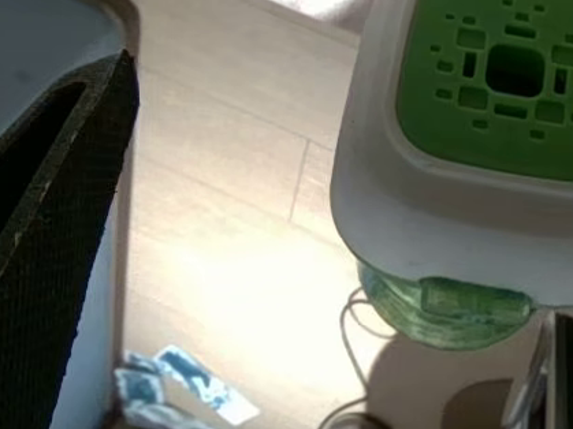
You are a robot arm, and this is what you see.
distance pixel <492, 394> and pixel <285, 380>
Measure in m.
0.46 metres.
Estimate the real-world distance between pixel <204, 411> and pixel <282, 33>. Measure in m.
1.07 metres.
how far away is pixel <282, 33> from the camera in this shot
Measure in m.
1.28 metres.
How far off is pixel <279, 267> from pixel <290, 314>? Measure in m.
0.13 metres.
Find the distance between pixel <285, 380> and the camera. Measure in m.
1.90 metres.
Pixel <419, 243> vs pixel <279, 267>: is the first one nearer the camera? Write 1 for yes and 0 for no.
1
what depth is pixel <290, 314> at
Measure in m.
1.74 metres.
